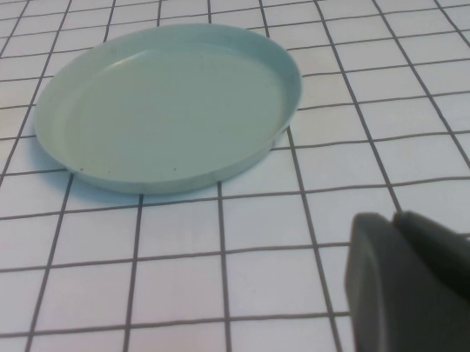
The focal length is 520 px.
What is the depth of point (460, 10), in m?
0.447
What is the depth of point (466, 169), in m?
0.309
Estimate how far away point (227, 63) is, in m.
0.418
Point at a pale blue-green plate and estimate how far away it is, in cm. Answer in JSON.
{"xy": [167, 109], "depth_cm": 37.9}
